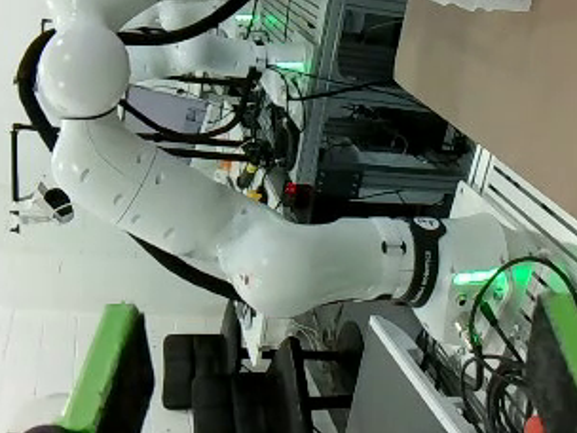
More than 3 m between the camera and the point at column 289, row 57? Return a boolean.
False

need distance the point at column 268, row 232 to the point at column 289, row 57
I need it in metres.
1.23

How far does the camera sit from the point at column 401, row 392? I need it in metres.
1.11

